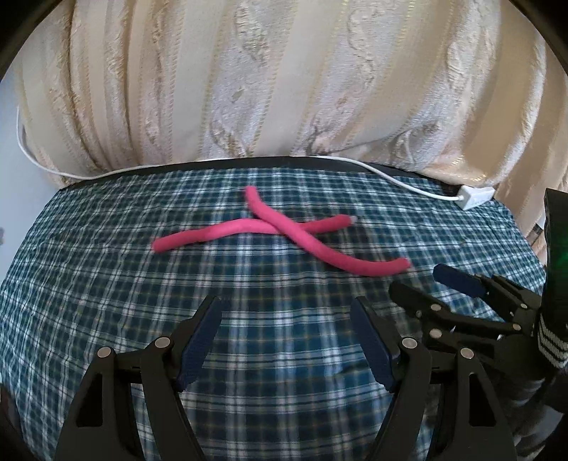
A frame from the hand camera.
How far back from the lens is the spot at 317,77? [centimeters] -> 26.7 centimeters.
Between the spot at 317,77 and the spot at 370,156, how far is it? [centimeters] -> 18.1 centimeters.
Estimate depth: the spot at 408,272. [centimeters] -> 22.2 centimeters.
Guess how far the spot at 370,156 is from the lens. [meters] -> 0.374 meters.
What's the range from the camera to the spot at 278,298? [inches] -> 7.7 inches.
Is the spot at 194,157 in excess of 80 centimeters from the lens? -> No.
